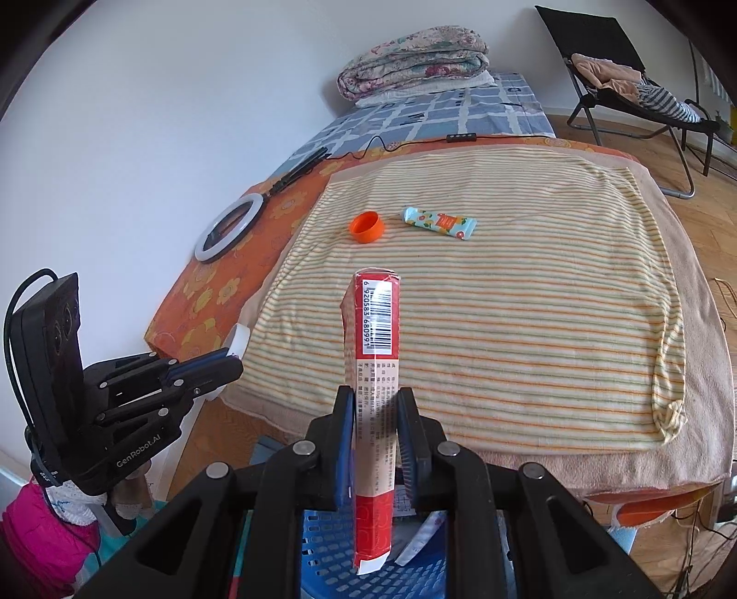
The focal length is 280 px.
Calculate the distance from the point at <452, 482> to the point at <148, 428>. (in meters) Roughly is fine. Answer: About 0.15 m, straight-line.
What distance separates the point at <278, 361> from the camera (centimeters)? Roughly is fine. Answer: That's 34 cm.
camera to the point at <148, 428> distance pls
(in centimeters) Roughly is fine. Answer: About 11 cm from the camera.
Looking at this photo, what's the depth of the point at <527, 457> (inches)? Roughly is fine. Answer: Somewhere near 7 in.
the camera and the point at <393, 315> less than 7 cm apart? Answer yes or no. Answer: no
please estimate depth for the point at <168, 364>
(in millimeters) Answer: The depth is 162 mm.
